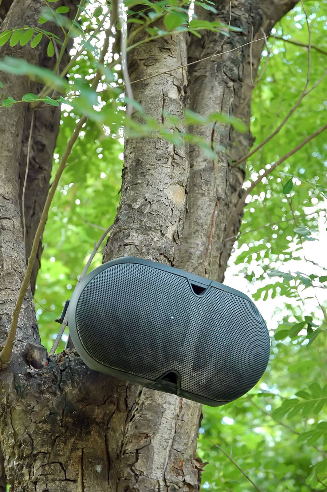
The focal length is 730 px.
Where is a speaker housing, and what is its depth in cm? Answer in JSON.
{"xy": [169, 330], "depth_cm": 97.0}
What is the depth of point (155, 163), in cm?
129.1
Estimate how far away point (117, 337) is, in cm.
97.1
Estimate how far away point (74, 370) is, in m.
1.131
